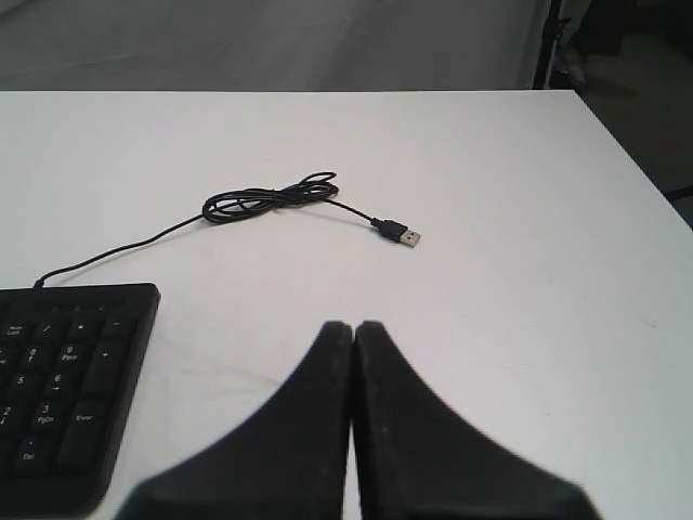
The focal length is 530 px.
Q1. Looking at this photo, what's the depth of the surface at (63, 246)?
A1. 0.412 m.

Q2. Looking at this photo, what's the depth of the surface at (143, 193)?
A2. 0.471 m.

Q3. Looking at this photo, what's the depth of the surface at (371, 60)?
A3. 1.082 m.

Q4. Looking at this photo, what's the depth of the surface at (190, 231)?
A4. 0.429 m.

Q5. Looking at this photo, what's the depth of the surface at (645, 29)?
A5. 2.871 m.

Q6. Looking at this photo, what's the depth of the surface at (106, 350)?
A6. 0.303 m.

